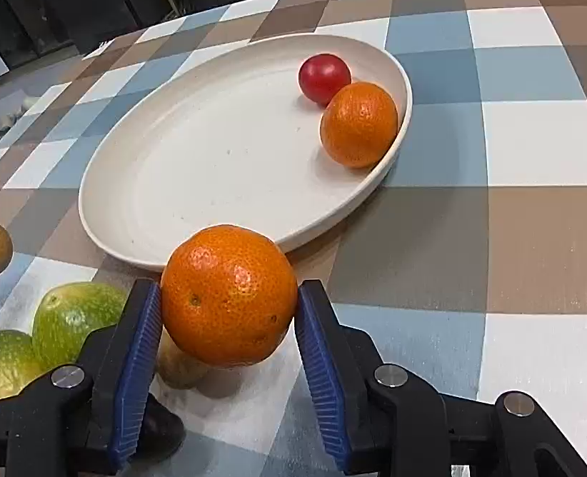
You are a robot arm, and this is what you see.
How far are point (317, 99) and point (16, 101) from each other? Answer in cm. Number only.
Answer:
281.3
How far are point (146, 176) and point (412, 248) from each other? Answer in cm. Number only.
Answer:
18.5
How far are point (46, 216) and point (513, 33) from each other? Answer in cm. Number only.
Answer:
38.7
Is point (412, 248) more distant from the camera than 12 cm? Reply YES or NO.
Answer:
YES
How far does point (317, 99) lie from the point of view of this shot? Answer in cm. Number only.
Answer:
27.2
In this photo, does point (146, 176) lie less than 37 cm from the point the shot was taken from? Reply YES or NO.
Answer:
YES
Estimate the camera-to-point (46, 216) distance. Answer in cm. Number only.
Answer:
30.2
